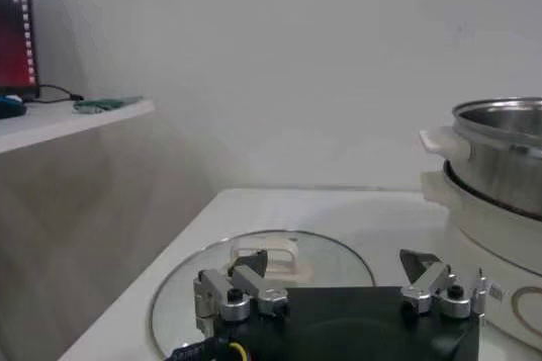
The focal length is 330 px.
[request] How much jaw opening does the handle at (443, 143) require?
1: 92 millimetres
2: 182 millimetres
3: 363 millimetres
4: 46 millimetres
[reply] 4
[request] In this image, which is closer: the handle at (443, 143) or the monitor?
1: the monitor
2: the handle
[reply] 2
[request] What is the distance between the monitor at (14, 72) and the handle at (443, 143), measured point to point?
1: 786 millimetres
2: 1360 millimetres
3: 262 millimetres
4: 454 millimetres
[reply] 1
